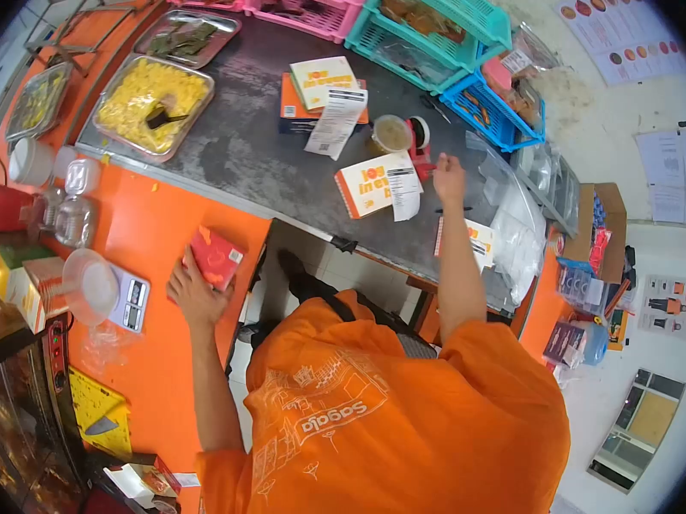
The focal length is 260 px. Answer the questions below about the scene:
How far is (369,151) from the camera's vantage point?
1.923 feet

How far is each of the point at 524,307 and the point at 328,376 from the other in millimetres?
935

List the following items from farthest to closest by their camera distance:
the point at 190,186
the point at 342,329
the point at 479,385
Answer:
the point at 190,186
the point at 342,329
the point at 479,385

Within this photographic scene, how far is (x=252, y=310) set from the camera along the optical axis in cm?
131.7

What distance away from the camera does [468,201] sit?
0.708 m

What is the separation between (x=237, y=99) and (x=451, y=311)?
2.115 feet

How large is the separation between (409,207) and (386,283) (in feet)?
2.968

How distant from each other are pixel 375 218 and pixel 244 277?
13.13 inches

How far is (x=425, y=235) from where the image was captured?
668 millimetres

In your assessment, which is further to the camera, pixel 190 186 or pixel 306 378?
pixel 190 186

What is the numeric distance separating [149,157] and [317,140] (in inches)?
15.30

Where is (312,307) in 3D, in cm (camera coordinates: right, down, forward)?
(-6.7, 11.1, 56.8)

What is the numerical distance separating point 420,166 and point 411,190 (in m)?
0.069

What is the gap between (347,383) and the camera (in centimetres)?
29.6

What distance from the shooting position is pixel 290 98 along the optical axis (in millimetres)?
427

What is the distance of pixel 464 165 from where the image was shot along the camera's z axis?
70.4 cm

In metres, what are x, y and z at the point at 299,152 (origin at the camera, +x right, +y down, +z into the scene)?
(-0.099, -0.240, 0.563)

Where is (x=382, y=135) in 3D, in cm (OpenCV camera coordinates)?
(8.4, -26.0, 51.5)

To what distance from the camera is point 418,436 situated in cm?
18.7

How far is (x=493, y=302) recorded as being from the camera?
2.528 feet

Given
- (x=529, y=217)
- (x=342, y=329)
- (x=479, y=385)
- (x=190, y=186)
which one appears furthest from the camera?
(x=529, y=217)

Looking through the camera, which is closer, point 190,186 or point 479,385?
point 479,385
